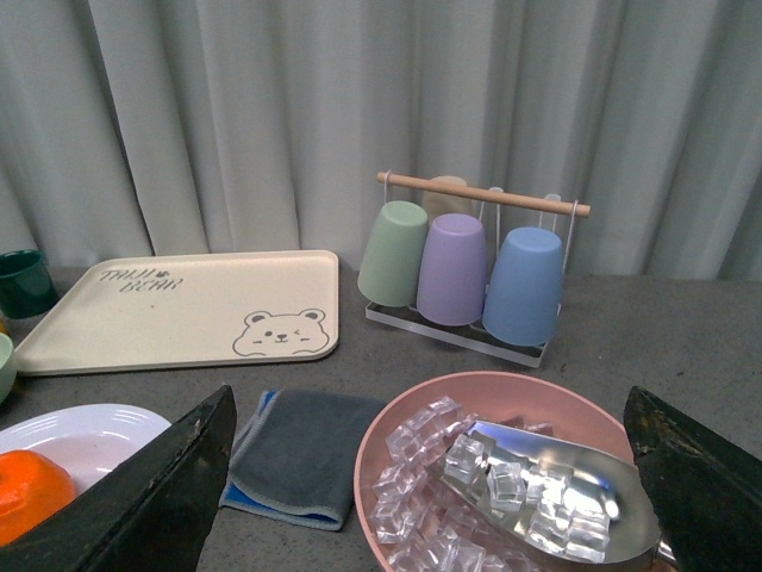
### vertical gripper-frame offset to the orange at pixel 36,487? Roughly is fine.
Moving 23 centimeters down aligns it.

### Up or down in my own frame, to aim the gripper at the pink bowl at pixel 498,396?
Shift down.

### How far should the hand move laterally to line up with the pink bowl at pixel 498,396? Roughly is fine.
Around 9 centimeters right.

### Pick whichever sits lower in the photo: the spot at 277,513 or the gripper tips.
In the photo, the spot at 277,513 appears lower than the gripper tips.

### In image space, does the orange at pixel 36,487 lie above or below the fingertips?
In the photo, the orange at pixel 36,487 is below the fingertips.

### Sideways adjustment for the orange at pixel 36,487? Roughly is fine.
Approximately 27 centimeters left.

